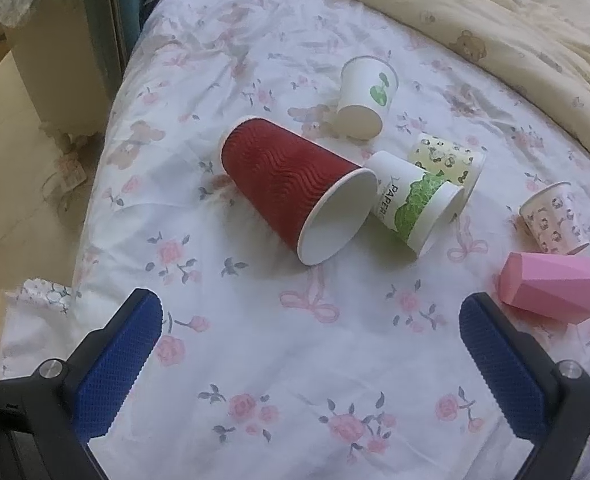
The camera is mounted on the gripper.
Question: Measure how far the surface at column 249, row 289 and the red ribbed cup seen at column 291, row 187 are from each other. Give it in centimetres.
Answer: Approx. 8.5 cm.

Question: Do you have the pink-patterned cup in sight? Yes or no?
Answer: Yes.

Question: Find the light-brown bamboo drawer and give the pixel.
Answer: Not in frame.

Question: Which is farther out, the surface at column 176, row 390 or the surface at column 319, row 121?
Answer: The surface at column 319, row 121.

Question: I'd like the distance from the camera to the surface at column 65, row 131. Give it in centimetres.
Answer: Approx. 83.6 cm.

